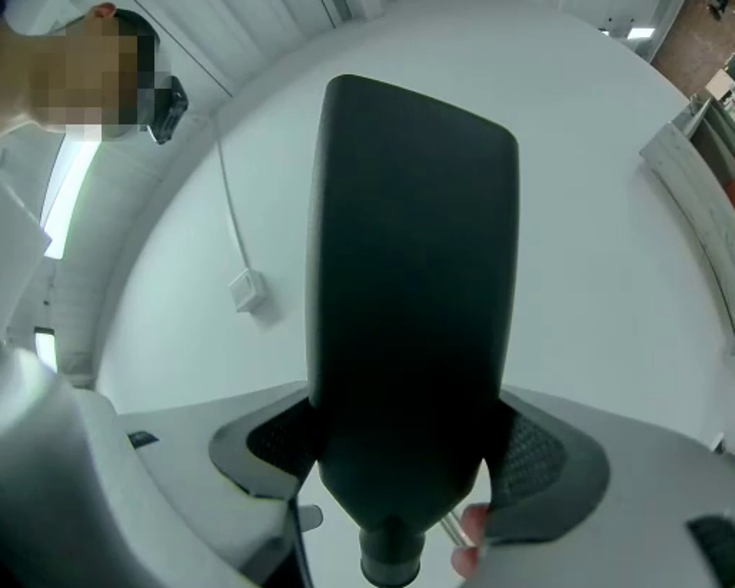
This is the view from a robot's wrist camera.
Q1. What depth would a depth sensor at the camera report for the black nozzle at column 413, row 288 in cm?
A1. 7.1 cm.

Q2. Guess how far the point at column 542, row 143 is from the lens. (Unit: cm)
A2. 35.5 cm.

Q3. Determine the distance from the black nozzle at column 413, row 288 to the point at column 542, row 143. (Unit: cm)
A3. 62.6 cm.

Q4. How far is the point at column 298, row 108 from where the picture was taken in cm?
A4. 64.1 cm.

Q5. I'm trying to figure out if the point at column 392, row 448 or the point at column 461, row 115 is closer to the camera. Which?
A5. The point at column 461, row 115.

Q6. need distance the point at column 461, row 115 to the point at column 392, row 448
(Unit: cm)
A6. 13.7 cm.

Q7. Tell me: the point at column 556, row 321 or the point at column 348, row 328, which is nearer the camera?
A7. The point at column 348, row 328.

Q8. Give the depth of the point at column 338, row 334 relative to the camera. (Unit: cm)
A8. 7.3 cm.

